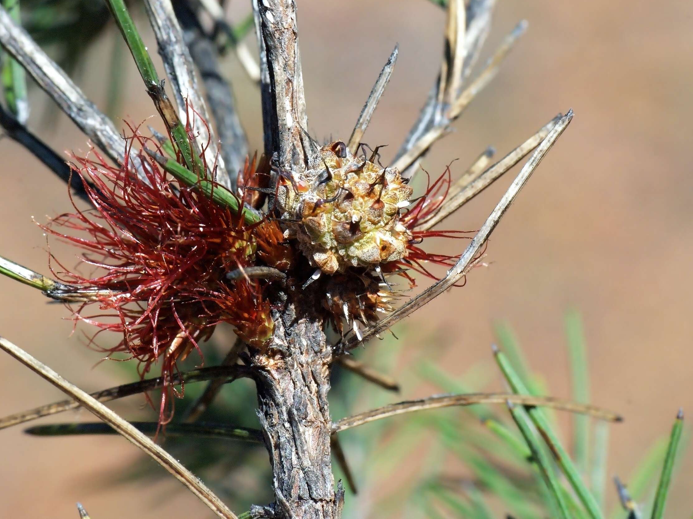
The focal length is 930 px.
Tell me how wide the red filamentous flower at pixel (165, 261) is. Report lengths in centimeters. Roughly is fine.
2 centimeters.
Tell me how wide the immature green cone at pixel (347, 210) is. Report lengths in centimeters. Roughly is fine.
1 centimeter.
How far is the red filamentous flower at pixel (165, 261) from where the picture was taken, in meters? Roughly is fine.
0.08 meters.
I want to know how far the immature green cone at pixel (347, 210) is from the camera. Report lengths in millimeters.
74 millimeters.
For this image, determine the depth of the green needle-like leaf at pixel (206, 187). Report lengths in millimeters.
77 millimeters.
